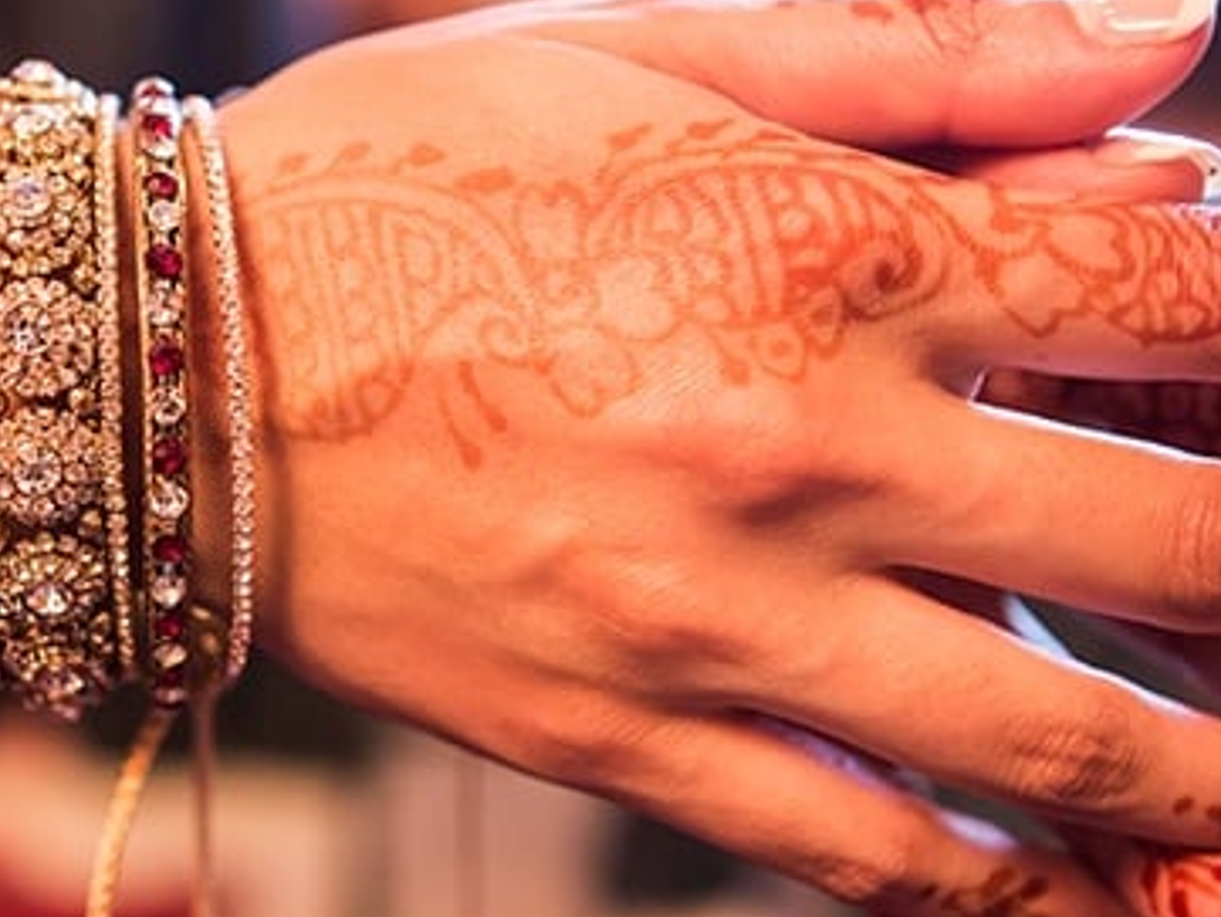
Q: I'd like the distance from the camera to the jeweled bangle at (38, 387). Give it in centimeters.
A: 32.6 centimeters.
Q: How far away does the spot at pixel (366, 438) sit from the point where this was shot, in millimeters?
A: 331 millimeters.
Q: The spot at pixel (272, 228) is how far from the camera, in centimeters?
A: 33.4 centimeters.
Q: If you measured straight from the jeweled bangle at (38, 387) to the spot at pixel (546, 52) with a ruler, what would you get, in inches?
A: 2.5 inches.
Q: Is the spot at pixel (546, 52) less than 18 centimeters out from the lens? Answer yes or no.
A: No.
